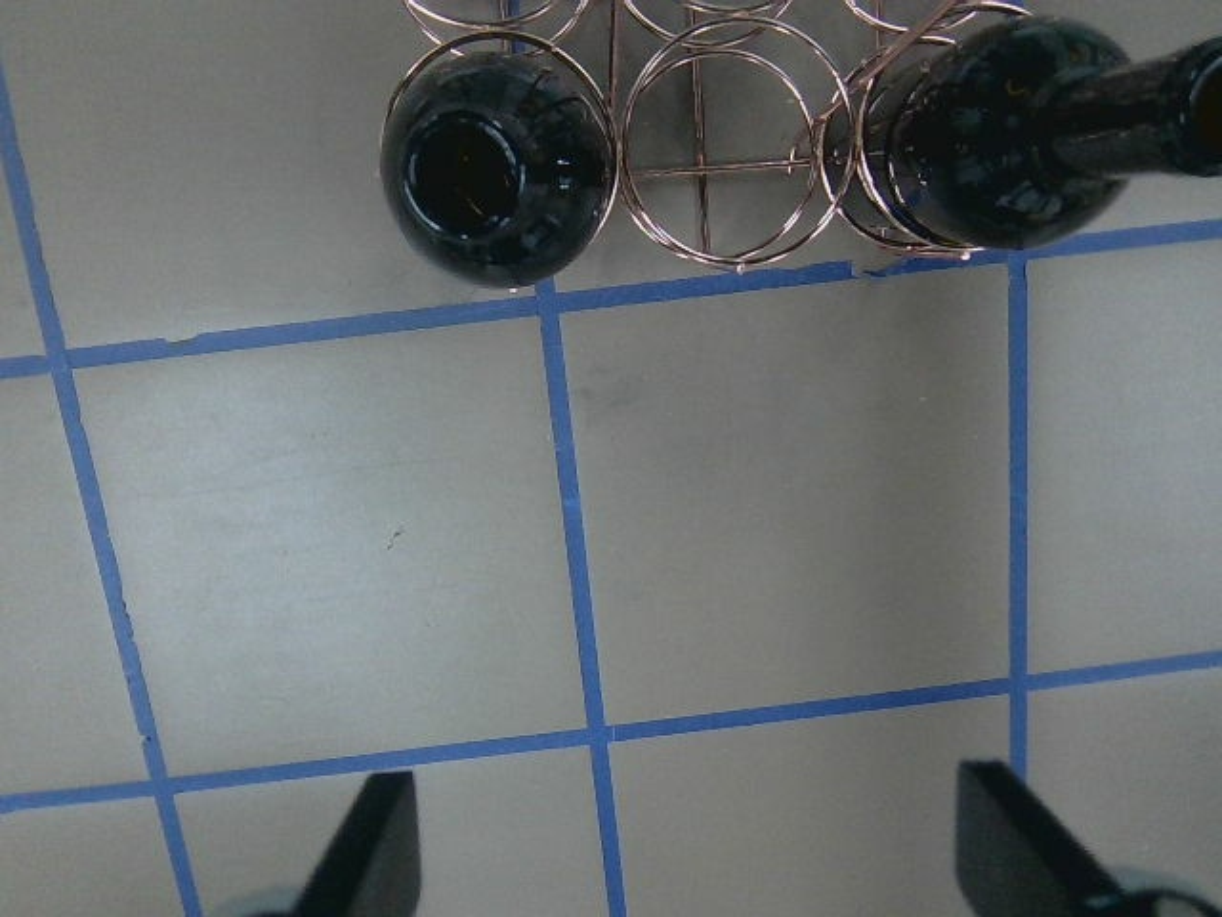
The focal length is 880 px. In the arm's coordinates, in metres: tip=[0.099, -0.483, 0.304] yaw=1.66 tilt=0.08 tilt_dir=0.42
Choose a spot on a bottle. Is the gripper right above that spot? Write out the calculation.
Bottle: pixel (499, 153)
Going straight down, the gripper lands at: (624, 473)
Error right in the picture ≈ -0.034 m
Error up in the picture ≈ 0.117 m
Picture right, in the arm's axes = (cos(yaw), sin(yaw)) = (cos(1.66), sin(1.66)) = (-0.089, 0.996)
Picture up, in the arm's axes = (-sin(yaw), cos(yaw)) = (-0.996, -0.089)
Move = error right × picture right + error up × picture up = -0.034 × (-0.089, 0.996) + 0.117 × (-0.996, -0.089) = (-0.114, -0.044) m
Target = tip + move = (0.099, -0.483) + (-0.114, -0.044) = (-0.015, -0.527) m
Length of the move = √((-0.114)² + (-0.044)²) = 0.122 m
Lined up (within 0.02 m)? 0.122 ≥ 0.02, so no
